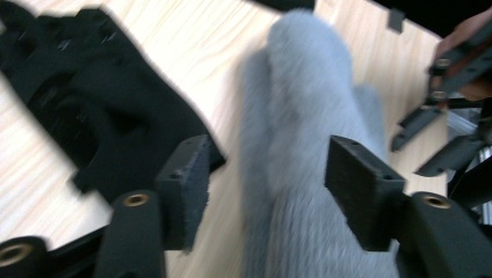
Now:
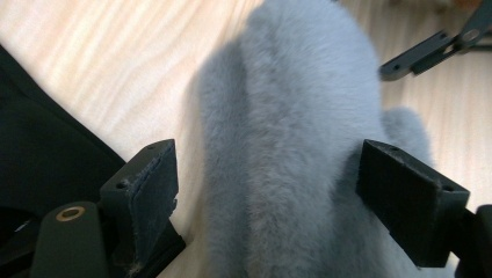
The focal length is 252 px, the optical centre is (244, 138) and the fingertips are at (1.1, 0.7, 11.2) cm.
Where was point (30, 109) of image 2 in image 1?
[142, 67]
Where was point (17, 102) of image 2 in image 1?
[135, 62]
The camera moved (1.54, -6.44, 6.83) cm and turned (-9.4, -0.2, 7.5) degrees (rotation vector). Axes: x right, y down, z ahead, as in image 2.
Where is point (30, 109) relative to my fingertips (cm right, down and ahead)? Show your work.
In image 1: (142, 67)
Lens distortion: small
With the camera's turn undone = (142, 67) rotated by (9.4, 0.2, -7.5) degrees = (125, 35)
Shift in x = 125 - 30 = 95 px
Pixels from centre = 125 - 244 = -119 px
Depth = (focal length · move right - pixels from centre · move ahead) / shift = (252 · 1.54 - (-119) · 6.83) / 95 = (388.08 - (-812.77)) / 95 = 1200.85 / 95 = 12.6 cm
Right of the camera = (x - centre x) · depth / focal length = (30 - 244) · 12.6 / 252 = -10.7 cm
Down from the camera = (y - centre y) · depth / focal length = (109 - 138) · 12.6 / 252 = -1.4 cm
Offset = (right, down, depth) - fingertips = (-10.7, -1.4, 12.6) - (1.1, 0.7, 11.2) = (-11.8, -2.1, 1.4) cm
Is that point where the fingertips would close? no
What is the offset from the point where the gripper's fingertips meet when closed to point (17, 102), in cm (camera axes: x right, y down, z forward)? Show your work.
In image 1: (135, 62)
Lens distortion: small
With the camera's turn undone = (135, 62) rotated by (9.4, 0.2, -7.5) degrees = (117, 31)
Shift in x = 117 - 17 = 100 px
Pixels from centre = 117 - 244 = -127 px
Depth = (focal length · move right - pixels from centre · move ahead) / shift = (252 · 1.54 - (-127) · 6.83) / 100 = (388.08 - (-867.41)) / 100 = 1255.49 / 100 = 12.6 cm
Right of the camera ≈ -11.5 cm
Down from the camera ≈ -1.8 cm
Offset = (right, down, depth) - fingertips = (-11.5, -1.8, 12.6) - (1.1, 0.7, 11.2) = (-12.6, -2.5, 1.4) cm
Is that point where the fingertips would close? no
